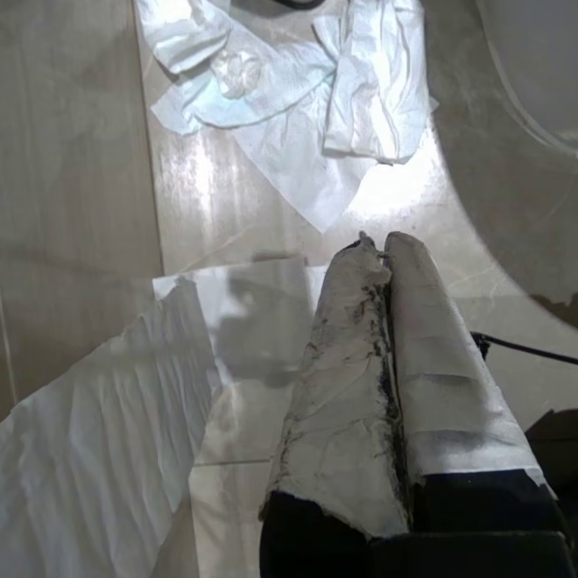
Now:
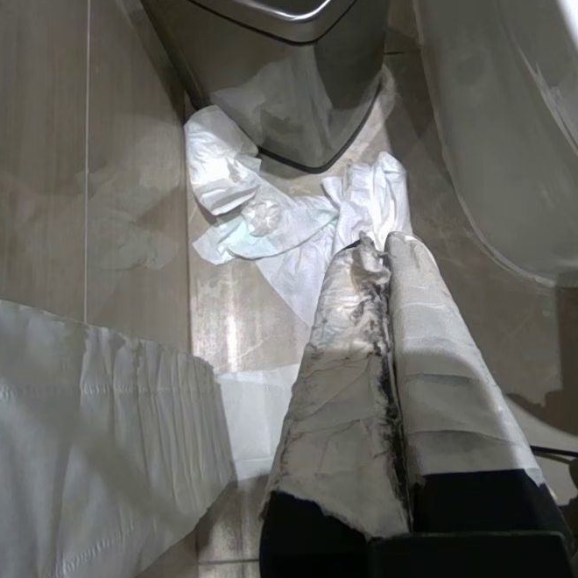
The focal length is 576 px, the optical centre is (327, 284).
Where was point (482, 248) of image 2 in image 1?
[513, 114]
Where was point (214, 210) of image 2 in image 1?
[173, 66]
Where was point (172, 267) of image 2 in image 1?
[127, 139]
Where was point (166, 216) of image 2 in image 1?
[113, 72]
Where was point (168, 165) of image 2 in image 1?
out of view
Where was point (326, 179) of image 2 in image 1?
[318, 18]
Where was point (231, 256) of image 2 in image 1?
[200, 124]
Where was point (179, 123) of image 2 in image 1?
out of view
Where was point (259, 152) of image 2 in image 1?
out of view
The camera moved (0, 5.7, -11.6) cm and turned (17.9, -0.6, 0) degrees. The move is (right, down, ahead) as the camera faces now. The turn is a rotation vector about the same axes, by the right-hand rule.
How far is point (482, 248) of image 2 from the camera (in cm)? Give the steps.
Same point in image 1: (513, 114)
Lens distortion: small
With the camera's turn undone = (513, 114) rotated by (-17.9, 0.6, 0) degrees = (512, 298)
Parallax in y = 298 - 248 = 50 px
Pixels from centre = 298 - 284 = 14 px
Depth = (focal length * move down - pixels from centre * move ahead) / parallax = (576 * 5.7 - 14 * (-11.6)) / 50 = (3283.2 - (-162.4)) / 50 = 3445.6 / 50 = 68.9 cm
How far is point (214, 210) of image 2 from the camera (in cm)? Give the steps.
Same point in image 1: (173, 66)
Lens distortion: small
With the camera's turn undone = (173, 66) rotated by (-17.9, 0.6, 0) degrees = (189, 256)
Parallax in y = 256 - 210 = 46 px
Pixels from centre = 256 - 284 = -28 px
Depth = (focal length * move down - pixels from centre * move ahead) / parallax = (576 * 5.7 - (-28) * (-11.6)) / 46 = (3283.2 - 324.8) / 46 = 2958.4 / 46 = 64.3 cm
